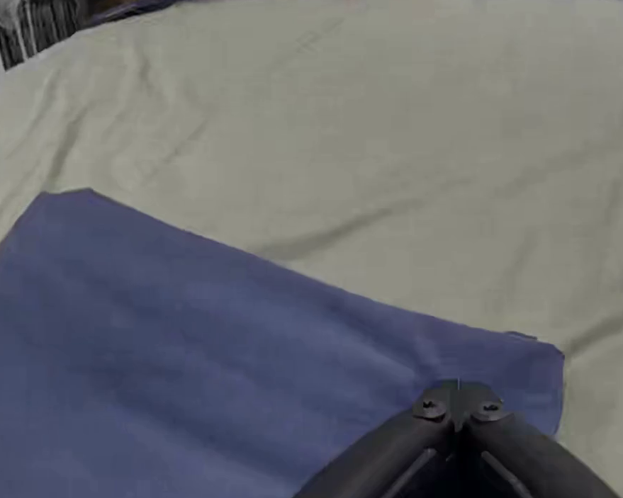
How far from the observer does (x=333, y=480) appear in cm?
7.9

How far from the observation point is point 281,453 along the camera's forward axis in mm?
134

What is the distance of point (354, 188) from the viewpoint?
0.23m

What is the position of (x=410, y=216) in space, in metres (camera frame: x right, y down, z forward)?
(0.050, -0.017, 0.202)

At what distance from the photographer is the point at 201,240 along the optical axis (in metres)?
0.21

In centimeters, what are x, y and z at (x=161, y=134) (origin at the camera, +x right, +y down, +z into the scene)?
(-13.2, -9.0, 32.9)

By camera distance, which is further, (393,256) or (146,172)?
(146,172)

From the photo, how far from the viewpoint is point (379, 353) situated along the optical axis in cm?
14.1

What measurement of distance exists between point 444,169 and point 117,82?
0.45 metres

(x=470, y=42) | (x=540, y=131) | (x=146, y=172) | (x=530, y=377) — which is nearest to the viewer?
(x=530, y=377)

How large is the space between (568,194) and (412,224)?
0.09m

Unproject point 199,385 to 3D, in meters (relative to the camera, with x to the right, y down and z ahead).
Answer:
(-0.050, 0.056, 0.166)

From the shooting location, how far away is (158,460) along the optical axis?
0.474 feet

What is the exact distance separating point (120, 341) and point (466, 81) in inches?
12.34

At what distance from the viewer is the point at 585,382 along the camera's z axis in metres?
0.12

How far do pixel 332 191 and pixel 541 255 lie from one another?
119 mm

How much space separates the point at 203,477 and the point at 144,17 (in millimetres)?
1067

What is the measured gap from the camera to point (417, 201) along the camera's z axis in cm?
20.8

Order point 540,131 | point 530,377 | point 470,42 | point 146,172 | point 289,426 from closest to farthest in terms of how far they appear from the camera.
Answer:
point 530,377 < point 289,426 < point 540,131 < point 146,172 < point 470,42

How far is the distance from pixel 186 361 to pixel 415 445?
0.12 metres

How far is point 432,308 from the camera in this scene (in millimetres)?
161

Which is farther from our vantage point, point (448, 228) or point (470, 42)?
point (470, 42)

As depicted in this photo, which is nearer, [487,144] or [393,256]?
[393,256]
